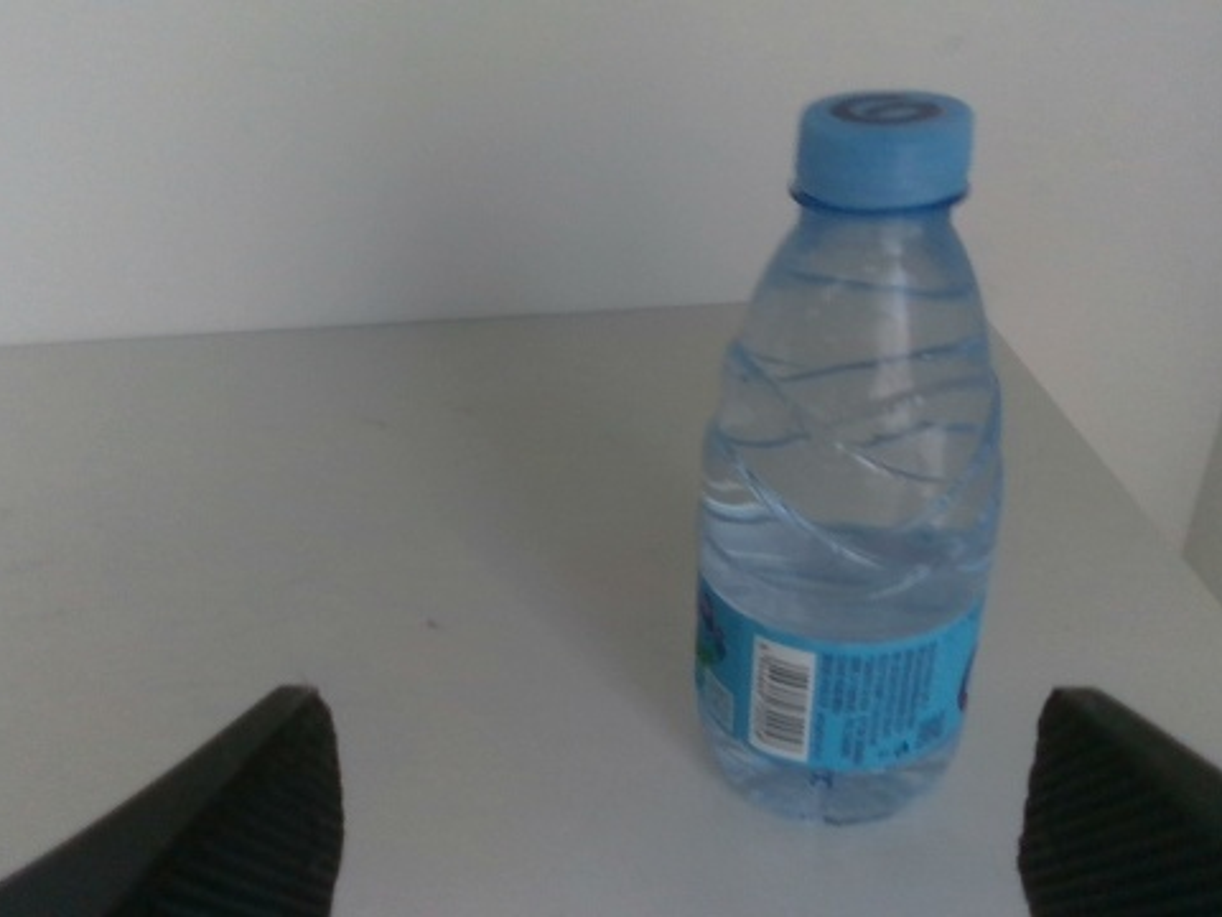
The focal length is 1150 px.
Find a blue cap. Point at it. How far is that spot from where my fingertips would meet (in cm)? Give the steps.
Where the fingertips would meet: pixel (675, 775), depth ≈ 11.9 cm
Blue cap: pixel (884, 141), depth ≈ 20.8 cm
Ahead = object depth − fingertip depth = 20.8 − 11.9 = 8.9 cm
Right of the fingertips ≈ 4.3 cm
Down from the fingertips ≈ -9.0 cm
Total distance = √(ahead² + right² + down²) = √(8.9² + 4.3² + (-9.0)²) = 13.4 cm
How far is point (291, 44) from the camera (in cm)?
46.1
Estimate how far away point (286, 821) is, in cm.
10.4
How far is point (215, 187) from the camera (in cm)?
48.7
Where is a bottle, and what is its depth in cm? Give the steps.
Position in the image: (793, 548)
Edges: (836, 822), (869, 91)
Apparent span = √((869 − 836)² + (822 − 91)²) = 732 px
Actual span ≈ 16.2 cm
Distance = focal length × actual span / apparent span = 1150 × 16.2 / 732 = 25.5 cm
